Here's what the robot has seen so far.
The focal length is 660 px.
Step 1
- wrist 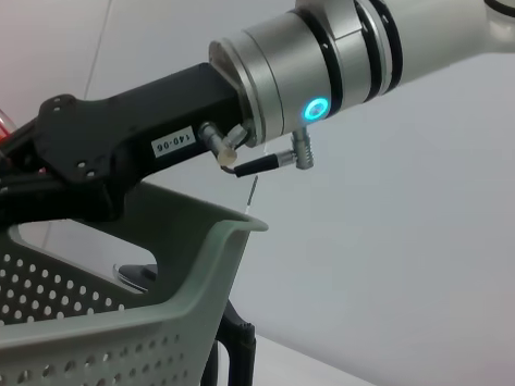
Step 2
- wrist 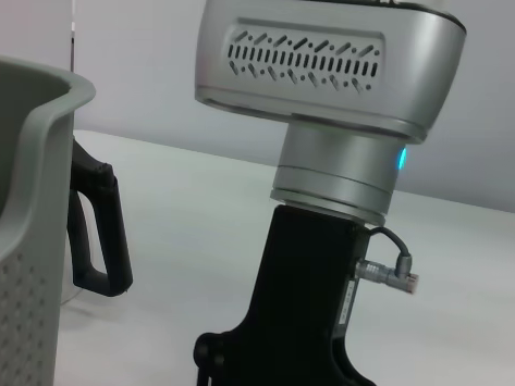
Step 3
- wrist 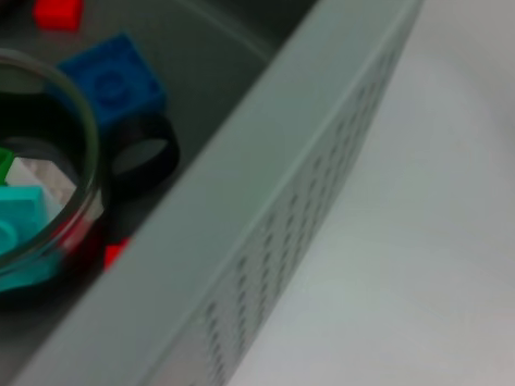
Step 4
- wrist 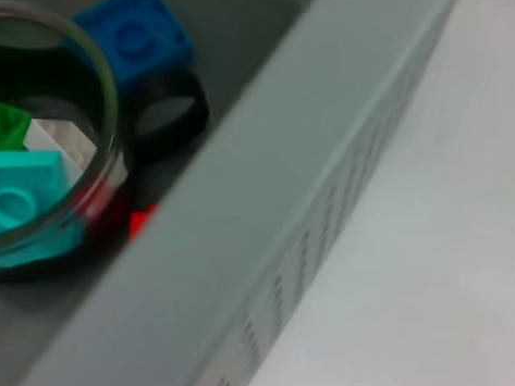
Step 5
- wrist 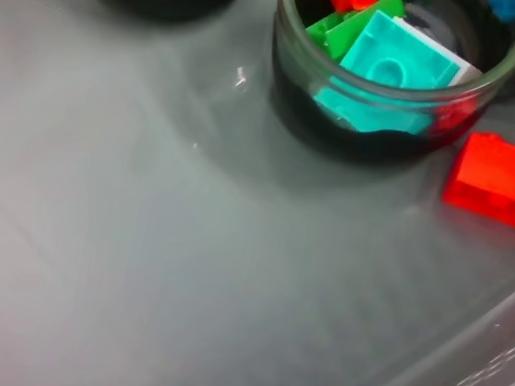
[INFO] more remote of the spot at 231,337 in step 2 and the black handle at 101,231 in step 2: the black handle at 101,231 in step 2
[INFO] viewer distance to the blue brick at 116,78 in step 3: 24.4 cm
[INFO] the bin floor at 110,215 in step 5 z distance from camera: 22.3 cm
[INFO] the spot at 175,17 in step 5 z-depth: 25.6 cm
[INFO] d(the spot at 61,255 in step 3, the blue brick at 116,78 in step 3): 8.0 cm
